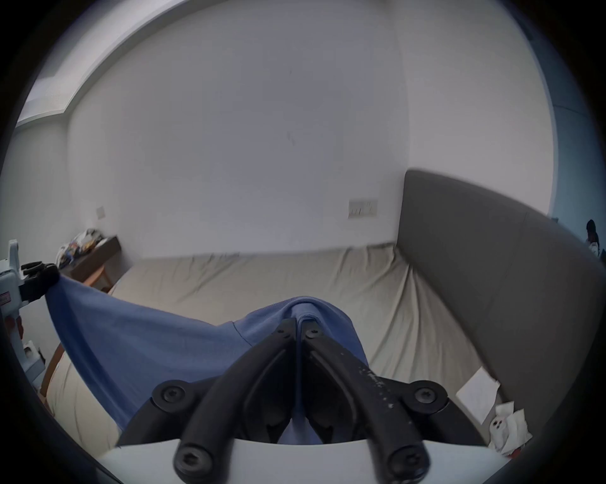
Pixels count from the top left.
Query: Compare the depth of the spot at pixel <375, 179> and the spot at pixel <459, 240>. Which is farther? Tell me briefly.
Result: It would be the spot at pixel <375, 179>.
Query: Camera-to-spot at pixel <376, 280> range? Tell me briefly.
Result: Its depth is about 0.815 meters.
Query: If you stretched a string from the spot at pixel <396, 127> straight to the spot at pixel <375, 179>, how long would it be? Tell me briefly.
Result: Approximately 0.347 meters.
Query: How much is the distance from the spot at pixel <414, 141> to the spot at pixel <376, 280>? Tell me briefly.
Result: Best guess: 0.801 meters.
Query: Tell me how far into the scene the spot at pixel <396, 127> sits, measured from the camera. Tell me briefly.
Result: The depth is 0.794 meters.
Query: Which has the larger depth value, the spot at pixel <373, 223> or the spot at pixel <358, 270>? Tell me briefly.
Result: Farther: the spot at pixel <373, 223>
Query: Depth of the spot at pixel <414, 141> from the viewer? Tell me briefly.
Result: About 0.774 meters from the camera.
